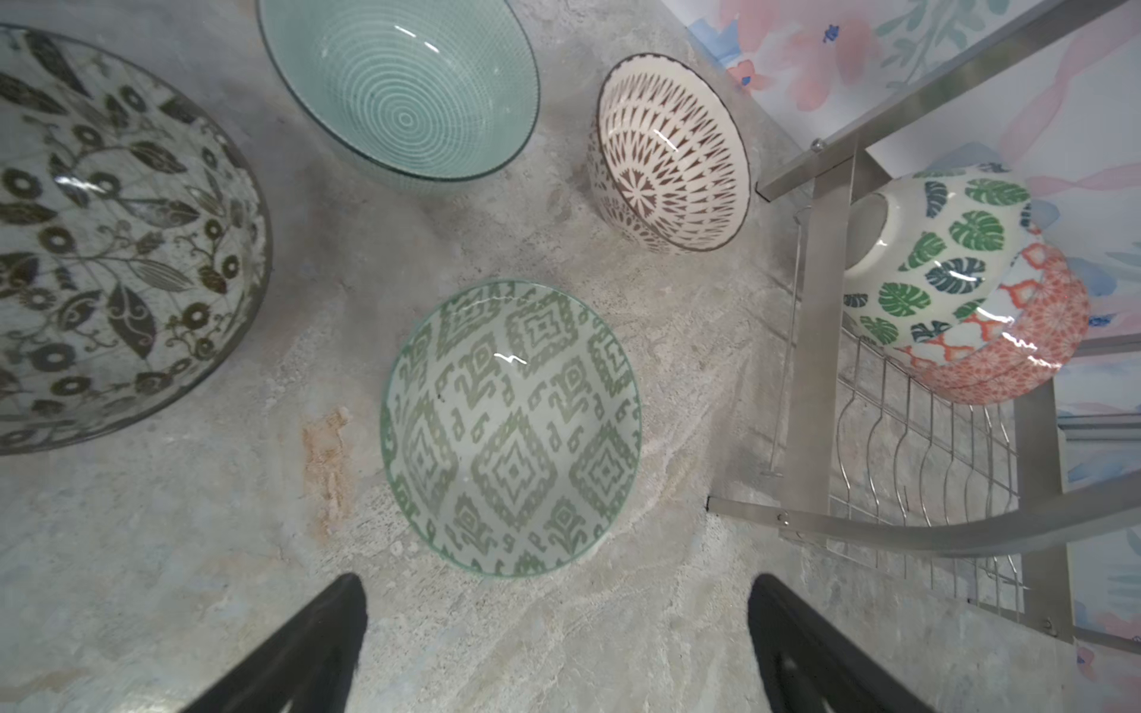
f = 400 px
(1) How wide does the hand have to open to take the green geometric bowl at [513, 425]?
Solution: 4.7 in
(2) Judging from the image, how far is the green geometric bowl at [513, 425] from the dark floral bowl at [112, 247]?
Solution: 7.1 in
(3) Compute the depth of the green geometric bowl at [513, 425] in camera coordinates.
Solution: 8.8 in
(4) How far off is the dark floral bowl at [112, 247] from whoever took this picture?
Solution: 6.2 in
